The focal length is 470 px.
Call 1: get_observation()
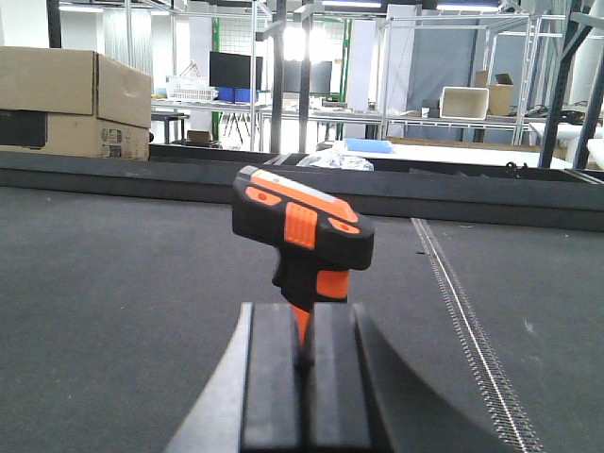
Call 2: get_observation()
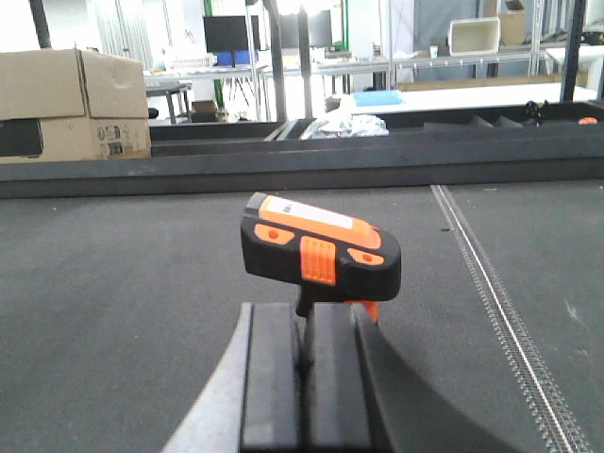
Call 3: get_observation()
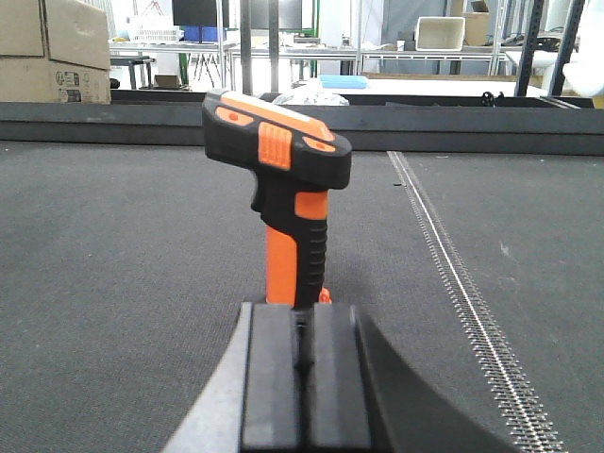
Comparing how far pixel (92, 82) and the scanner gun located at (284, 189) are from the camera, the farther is pixel (92, 82).
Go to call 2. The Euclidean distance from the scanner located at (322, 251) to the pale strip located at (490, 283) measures 33.4 cm.
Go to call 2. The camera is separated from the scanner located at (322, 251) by 28.0 cm.
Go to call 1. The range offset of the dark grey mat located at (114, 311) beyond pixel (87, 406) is 14.7 cm.
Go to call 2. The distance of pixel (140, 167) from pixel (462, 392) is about 75.6 cm.
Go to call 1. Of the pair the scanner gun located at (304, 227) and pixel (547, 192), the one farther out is pixel (547, 192).
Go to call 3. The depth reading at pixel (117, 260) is 47.8 cm.
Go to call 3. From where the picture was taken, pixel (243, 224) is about 56.3 cm away.
